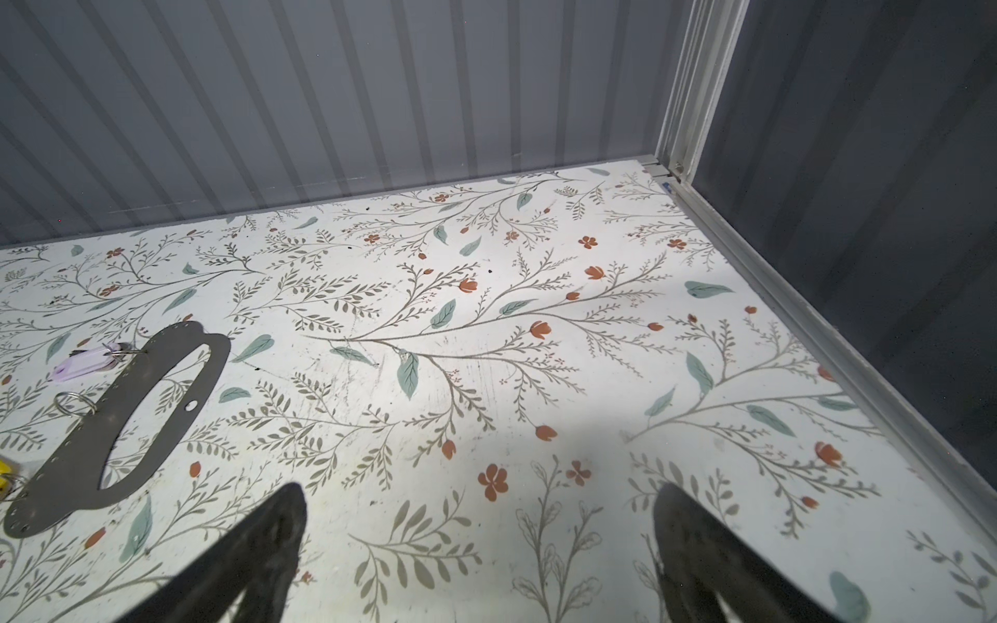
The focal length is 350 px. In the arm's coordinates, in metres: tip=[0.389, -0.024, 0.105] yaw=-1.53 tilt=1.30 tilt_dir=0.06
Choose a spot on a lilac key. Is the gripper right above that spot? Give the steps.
Lilac key: pixel (85, 361)
Going straight down, the gripper lands at: (500, 591)
Offset right in the picture ≈ -0.323 m
Offset up in the picture ≈ 0.137 m
Picture right, in the arm's axes = (cos(yaw), sin(yaw)) = (cos(-1.53), sin(-1.53)) = (0.041, -0.999)
Picture up, in the arm's axes = (-sin(yaw), cos(yaw)) = (0.999, 0.041)
Move = offset right × picture right + offset up × picture up = -0.323 × (0.041, -0.999) + 0.137 × (0.999, 0.041) = (0.124, 0.328) m
New position = tip + move = (0.389, -0.024) + (0.124, 0.328) = (0.513, 0.304) m
Distance to move = √(0.124² + 0.328²) = 0.351 m
Lined up (within 0.02 m)? 0.351 ≥ 0.02, so no
